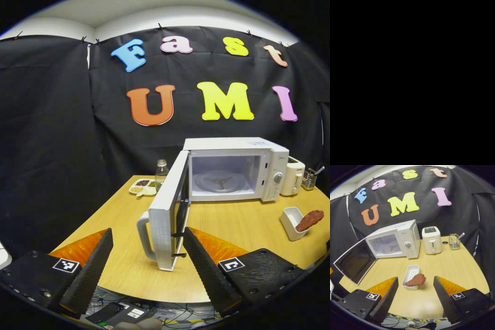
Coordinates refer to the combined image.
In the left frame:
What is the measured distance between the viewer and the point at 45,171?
577mm

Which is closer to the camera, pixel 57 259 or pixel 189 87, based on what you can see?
pixel 57 259

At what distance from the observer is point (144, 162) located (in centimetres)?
89.2

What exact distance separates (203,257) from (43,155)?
0.821 metres

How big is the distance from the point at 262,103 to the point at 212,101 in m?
0.354

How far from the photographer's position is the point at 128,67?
2.435ft

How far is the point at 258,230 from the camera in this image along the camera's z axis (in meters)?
0.342

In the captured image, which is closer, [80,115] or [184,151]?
[184,151]

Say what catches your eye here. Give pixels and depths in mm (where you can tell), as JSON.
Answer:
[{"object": "white microwave", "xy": [273, 158], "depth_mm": 392}, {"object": "water bottle", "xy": [160, 173]}, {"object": "divided snack dish", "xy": [140, 186], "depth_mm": 680}, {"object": "small white tray", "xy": [290, 221]}]

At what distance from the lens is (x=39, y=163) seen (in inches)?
21.57

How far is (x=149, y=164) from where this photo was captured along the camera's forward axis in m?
0.893

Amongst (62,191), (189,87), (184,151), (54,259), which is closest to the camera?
(54,259)

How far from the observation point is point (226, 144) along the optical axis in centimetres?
49.6

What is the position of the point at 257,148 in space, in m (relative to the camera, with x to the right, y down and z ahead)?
(0.312, -0.066, 0.420)

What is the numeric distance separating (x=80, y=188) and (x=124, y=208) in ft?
1.391

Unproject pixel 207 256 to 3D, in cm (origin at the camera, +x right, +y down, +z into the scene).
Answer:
(3.3, 7.7, 8.6)

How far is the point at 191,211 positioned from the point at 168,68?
91.0cm

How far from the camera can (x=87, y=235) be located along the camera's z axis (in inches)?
14.36
